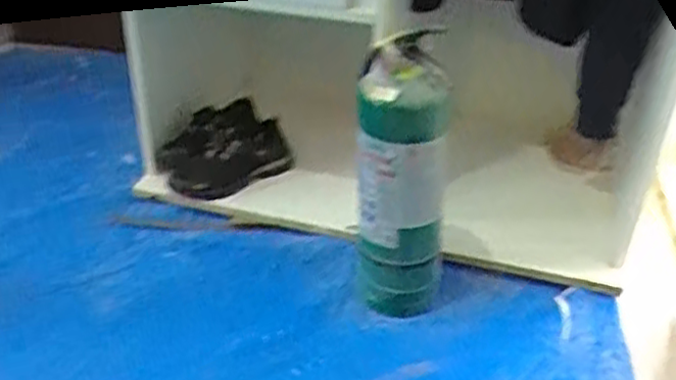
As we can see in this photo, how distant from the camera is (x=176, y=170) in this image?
1554mm

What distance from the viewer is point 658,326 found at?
1201mm

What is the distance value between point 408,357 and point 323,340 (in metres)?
0.148

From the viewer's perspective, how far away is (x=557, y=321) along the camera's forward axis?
3.995 ft

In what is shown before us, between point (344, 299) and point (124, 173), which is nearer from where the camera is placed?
point (344, 299)

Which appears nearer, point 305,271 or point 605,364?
point 605,364

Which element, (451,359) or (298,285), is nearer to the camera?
(451,359)

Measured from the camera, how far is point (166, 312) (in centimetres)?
134.4

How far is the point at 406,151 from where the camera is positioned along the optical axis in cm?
102.0

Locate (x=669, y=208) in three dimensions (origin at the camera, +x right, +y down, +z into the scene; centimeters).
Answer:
(56.8, 3.2, 124.3)

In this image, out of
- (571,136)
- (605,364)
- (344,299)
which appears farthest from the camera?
(571,136)

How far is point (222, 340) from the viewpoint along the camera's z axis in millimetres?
1270

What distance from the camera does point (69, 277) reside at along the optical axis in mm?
1329

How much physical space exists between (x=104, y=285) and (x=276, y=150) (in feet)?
1.395

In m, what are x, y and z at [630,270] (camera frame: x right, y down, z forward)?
(0.519, 0.142, 1.285)

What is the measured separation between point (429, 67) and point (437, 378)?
0.489 meters

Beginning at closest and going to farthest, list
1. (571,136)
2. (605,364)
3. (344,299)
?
(605,364) → (344,299) → (571,136)

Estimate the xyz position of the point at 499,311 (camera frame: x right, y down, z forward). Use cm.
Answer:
(27.9, 20.8, 124.7)

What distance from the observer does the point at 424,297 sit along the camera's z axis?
123.9 centimetres

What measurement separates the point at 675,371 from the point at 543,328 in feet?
0.682

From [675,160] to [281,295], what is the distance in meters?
0.706

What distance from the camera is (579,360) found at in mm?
1139

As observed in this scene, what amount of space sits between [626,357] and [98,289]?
906 mm
